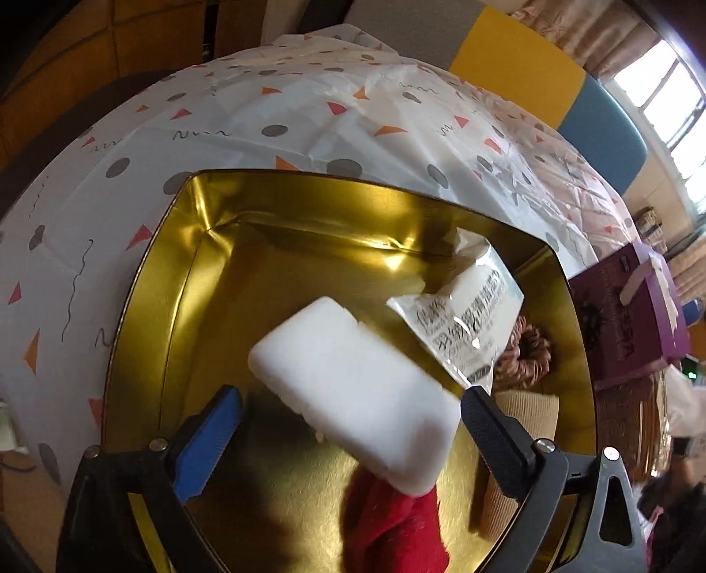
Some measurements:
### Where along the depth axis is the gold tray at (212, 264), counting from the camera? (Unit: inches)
6 inches

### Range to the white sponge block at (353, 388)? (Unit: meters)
0.11 meters

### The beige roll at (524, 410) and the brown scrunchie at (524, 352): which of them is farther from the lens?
The brown scrunchie

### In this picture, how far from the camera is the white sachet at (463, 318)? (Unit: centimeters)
14 centimeters

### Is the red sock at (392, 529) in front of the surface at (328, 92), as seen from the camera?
Yes

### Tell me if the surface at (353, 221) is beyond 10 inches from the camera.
No

